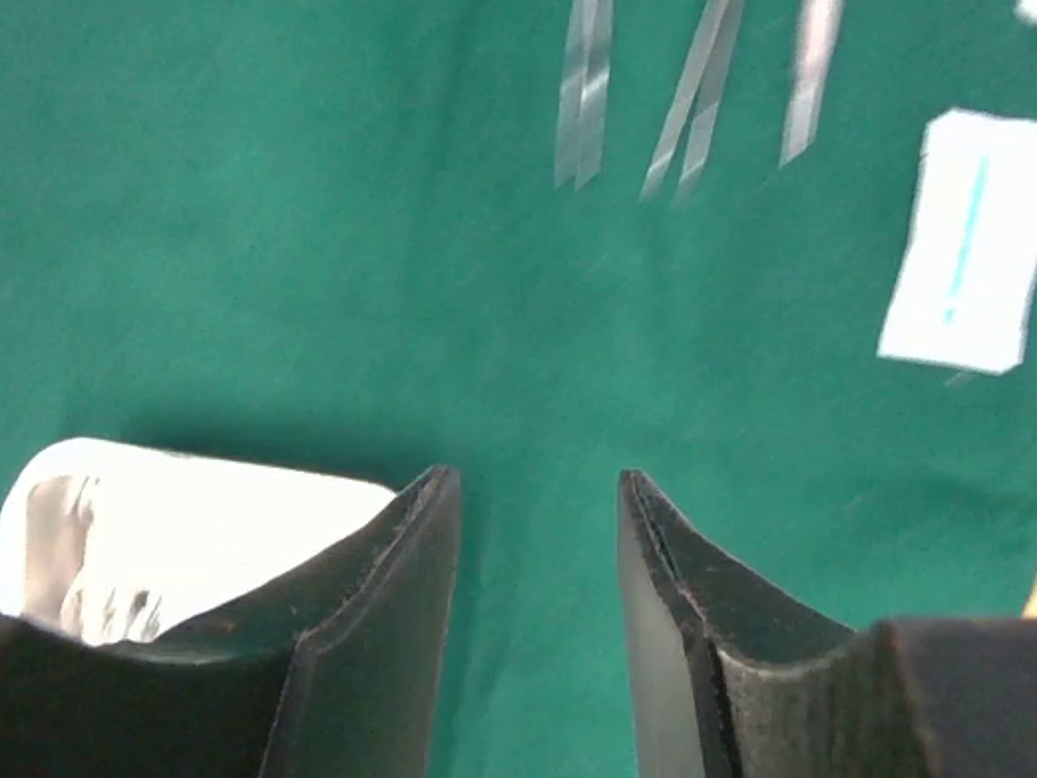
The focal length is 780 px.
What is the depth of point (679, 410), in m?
0.32
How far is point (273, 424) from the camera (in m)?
0.32
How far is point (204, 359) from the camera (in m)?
0.32
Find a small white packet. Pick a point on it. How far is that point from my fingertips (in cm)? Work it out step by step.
Where the fingertips would meet: pixel (536, 493), depth ≈ 14.9 cm
Small white packet: pixel (994, 172), depth ≈ 30.2 cm
Forward = object depth - fingertip depth = 30.2 - 14.9 = 15.3 cm
Right of the fingertips ≈ 17.3 cm
Down from the fingertips ≈ -10.6 cm
Total distance = √(forward² + right² + down²) = √(15.3² + 17.3² + (-10.6)²) = 25.4 cm
